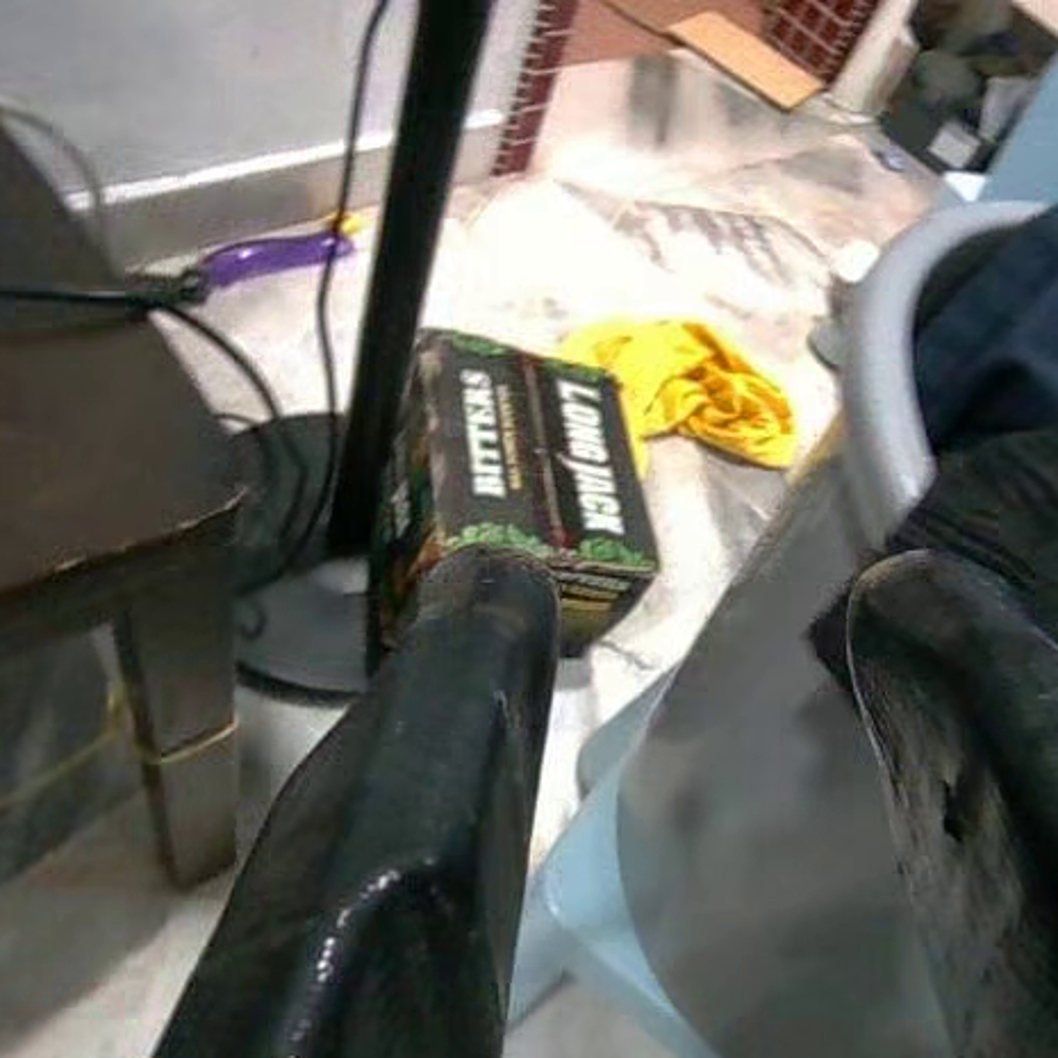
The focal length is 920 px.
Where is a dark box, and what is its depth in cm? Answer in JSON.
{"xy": [510, 449], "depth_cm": 80.5}
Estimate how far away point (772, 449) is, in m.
1.165
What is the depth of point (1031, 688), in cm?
6.9
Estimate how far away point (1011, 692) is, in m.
0.069
